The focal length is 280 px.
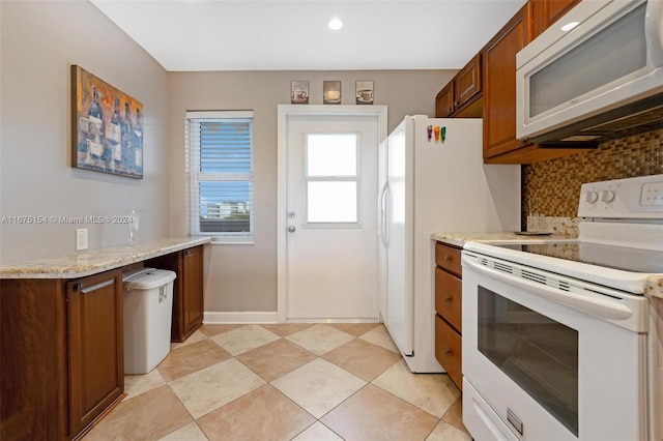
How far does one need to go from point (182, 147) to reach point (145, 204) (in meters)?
0.66

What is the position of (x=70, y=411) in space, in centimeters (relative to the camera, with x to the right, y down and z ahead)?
(-113, 83, 120)

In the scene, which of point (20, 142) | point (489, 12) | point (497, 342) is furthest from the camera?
point (489, 12)

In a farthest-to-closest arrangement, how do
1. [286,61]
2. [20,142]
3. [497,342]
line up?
[286,61], [20,142], [497,342]

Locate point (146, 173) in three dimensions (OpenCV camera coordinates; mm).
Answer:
(-1524, -388, 2275)

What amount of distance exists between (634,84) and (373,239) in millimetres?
1957

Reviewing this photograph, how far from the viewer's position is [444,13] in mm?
1843

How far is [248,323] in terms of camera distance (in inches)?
102

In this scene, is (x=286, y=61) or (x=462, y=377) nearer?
(x=462, y=377)

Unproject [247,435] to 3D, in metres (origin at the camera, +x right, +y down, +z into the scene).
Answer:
(-0.40, 1.01, 1.29)

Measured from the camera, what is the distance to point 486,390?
110 centimetres

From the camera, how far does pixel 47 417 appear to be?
3.87 ft

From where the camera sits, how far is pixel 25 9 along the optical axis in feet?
4.43

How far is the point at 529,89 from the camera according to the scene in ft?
4.18

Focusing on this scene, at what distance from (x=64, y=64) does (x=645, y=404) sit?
2692 millimetres

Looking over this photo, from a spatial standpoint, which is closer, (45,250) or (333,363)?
(45,250)

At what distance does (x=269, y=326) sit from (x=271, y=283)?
389 millimetres

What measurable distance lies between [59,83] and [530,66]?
2.42m

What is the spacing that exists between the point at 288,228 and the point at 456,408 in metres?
1.82

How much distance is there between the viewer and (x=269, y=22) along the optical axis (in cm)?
194

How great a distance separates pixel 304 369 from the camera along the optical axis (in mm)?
1840

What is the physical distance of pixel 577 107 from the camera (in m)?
1.02
